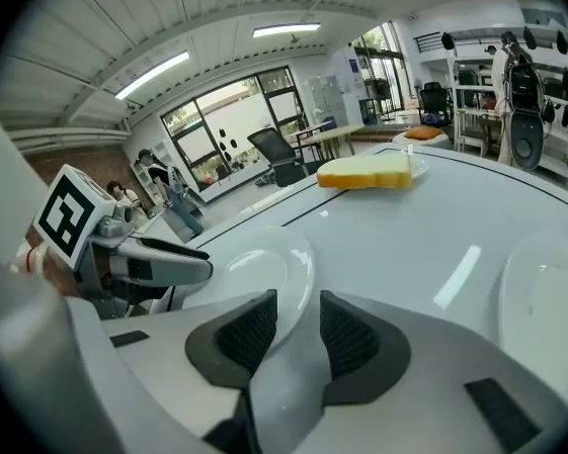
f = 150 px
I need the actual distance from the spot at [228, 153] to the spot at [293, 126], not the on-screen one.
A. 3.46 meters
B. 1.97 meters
B. 1.97 meters

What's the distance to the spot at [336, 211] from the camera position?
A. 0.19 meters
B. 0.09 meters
A. 0.19 meters

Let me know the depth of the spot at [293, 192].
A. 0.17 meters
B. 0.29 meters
B. 0.29 meters

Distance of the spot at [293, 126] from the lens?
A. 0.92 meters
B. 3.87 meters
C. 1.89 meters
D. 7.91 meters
B. 3.87 meters

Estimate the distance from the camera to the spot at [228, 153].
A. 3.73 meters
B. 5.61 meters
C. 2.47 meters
A. 3.73 meters

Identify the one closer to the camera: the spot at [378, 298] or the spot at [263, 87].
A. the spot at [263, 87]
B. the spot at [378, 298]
B. the spot at [378, 298]

